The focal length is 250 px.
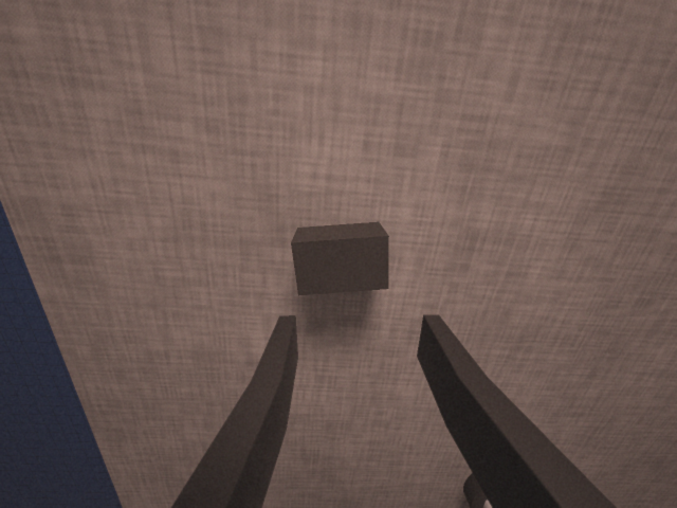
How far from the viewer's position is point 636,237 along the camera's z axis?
0.611 ft

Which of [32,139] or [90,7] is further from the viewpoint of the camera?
[32,139]

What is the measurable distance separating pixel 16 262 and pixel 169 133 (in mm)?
1230

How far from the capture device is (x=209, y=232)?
0.17 meters

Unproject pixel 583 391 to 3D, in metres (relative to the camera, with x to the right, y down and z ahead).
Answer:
(0.235, 0.132, 0.244)

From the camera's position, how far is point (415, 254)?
0.19 m

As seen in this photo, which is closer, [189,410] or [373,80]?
[373,80]

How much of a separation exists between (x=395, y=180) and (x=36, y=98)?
21.3 centimetres

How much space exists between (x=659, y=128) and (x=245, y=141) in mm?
259

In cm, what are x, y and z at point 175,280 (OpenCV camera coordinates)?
(-12.1, 2.0, 18.7)

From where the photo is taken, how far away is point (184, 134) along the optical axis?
152mm

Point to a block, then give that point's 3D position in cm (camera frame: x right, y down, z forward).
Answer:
[341,258], at (0.2, 0.3, 15.0)

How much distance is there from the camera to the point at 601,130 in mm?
159

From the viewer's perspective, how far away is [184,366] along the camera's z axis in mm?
217

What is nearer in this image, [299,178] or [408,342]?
[299,178]

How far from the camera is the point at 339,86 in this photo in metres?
0.15

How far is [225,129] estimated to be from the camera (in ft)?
0.50

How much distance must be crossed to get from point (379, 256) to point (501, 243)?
101mm
